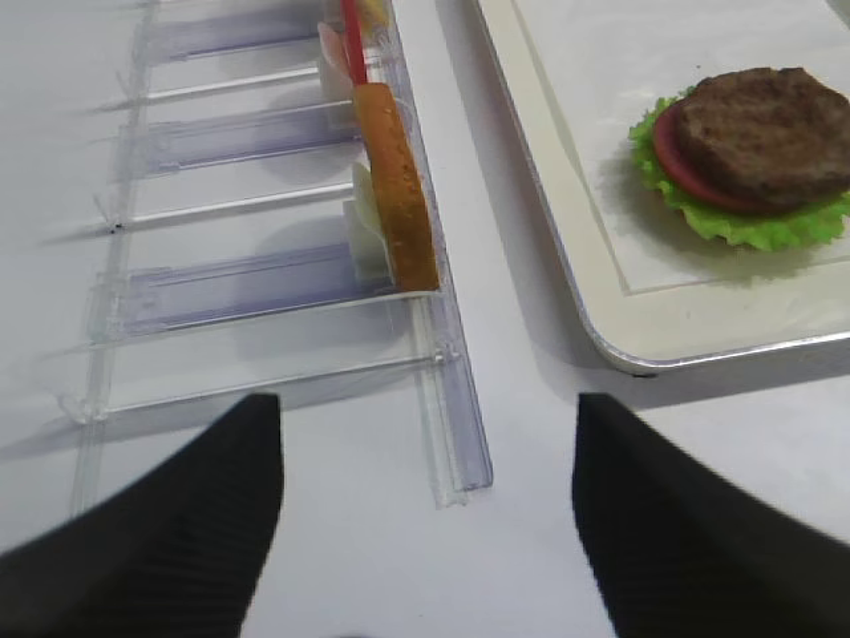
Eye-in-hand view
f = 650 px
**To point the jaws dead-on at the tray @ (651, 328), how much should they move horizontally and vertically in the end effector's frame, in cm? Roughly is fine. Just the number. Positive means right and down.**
+11, +6

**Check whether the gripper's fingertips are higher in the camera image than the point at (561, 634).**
yes

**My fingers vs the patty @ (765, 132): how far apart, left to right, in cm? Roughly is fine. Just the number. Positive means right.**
+17

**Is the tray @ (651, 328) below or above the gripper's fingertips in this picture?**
above

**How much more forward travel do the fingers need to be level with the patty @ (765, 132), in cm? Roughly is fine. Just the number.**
23

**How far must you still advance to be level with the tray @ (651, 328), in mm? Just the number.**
178

